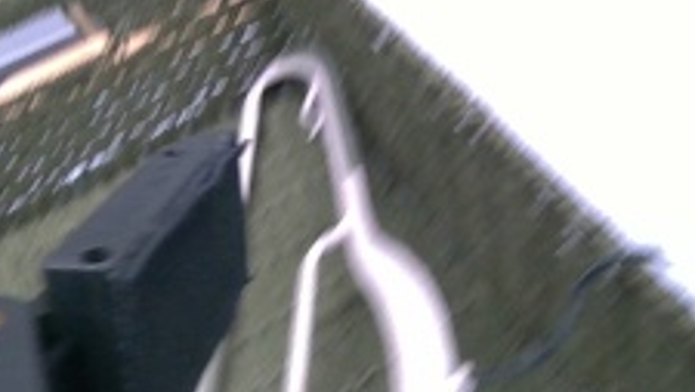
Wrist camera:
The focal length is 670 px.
Q: Would you say the spot at (291, 103) lies more than 20 in from where the camera is?
A: No
Q: The spot at (189, 322) closer than the spot at (684, 196)?
A: Yes
Q: Between the spot at (162, 229) and the spot at (279, 236), how much farther out is the latter (inches)? Leave out the unit.
A: 9.9
Q: What's the z-distance of the spot at (257, 174) from the camera (inches)? Leave out the unit.
A: 13.9
Q: Measure how far the spot at (279, 236) and the spot at (257, 174) are from each other. Give it in inches. Leave out the unit.
A: 1.7
Q: Range to the spot at (545, 158) (inches)? Leave out the unit.
A: 7.0
